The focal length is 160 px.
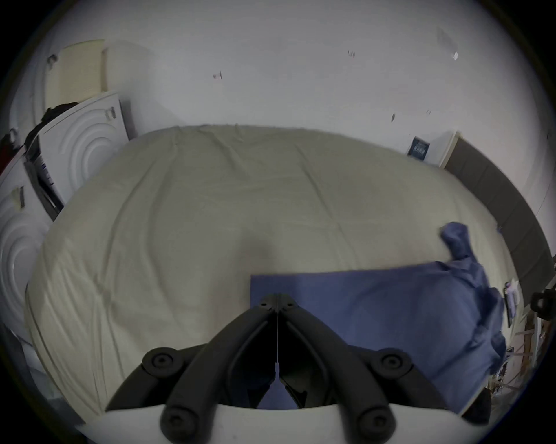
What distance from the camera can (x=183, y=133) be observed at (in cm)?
55.8

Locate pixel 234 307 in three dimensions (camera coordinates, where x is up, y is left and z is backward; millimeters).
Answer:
(-96, 50, -167)

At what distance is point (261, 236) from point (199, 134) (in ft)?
1.814

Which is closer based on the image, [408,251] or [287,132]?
[408,251]

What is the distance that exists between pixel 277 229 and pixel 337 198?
0.480ft

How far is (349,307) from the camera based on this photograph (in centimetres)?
17.2

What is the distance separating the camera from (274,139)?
51.4cm

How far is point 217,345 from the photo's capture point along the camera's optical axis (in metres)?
0.053

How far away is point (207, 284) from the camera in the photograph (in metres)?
0.181

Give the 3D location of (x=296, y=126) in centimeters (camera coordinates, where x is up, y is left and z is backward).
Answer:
(50.3, -9.7, -76.6)

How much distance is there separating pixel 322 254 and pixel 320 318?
8.8 cm

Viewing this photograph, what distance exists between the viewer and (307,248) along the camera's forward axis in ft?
0.746

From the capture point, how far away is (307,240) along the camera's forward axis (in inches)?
9.33

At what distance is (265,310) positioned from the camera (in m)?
0.087

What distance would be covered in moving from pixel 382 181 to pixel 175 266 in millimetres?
505

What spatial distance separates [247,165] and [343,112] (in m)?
0.679

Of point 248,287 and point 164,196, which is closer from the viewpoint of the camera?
point 248,287

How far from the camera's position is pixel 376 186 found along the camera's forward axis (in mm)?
366

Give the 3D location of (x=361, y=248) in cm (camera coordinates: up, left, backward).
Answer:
(-4.0, -12.9, -23.3)

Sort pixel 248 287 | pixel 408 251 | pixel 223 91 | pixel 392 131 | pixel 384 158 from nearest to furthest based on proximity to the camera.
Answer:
1. pixel 248 287
2. pixel 408 251
3. pixel 384 158
4. pixel 223 91
5. pixel 392 131

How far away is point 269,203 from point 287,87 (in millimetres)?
703

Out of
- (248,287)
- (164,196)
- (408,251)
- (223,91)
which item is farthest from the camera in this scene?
(223,91)

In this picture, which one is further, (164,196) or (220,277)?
(164,196)
